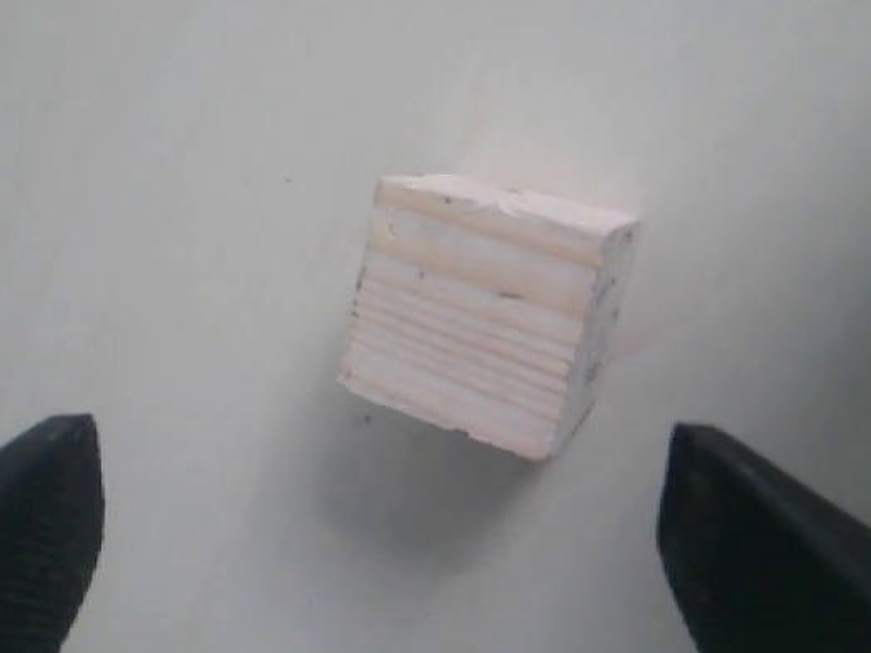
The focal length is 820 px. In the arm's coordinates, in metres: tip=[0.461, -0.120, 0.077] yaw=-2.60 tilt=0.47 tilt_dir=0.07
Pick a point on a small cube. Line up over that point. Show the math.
Small cube: at (491, 286)
Going straight down, the gripper lands at: (493, 386)
Gap right in the picture ≈ -0.002 m
Gap up in the picture ≈ 0.021 m
Picture right, in the arm's axes = (cos(yaw), sin(yaw)) = (cos(-2.60), sin(-2.60)) = (-0.857, -0.516)
Picture up, in the arm's axes = (-sin(yaw), cos(yaw)) = (0.516, -0.857)
Move = gap right × picture right + gap up × picture up = -0.002 × (-0.857, -0.516) + 0.021 × (0.516, -0.857) = (0.013, -0.017) m
Goal = tip + move = (0.461, -0.120) + (0.013, -0.017) = (0.474, -0.137) m
Length of the move = √(0.013² + (-0.017)²) = 0.021 m
Lined up to begin with (within 0.02 m)? 0.021 ≥ 0.02, so no
